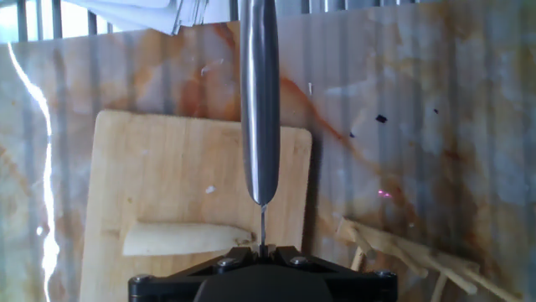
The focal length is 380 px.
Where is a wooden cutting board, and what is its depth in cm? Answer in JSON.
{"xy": [168, 158], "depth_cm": 41.1}
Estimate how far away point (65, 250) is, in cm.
42.9
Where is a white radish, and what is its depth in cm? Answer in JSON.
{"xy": [153, 239], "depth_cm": 40.3}
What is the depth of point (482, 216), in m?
0.426
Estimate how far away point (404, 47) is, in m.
0.423
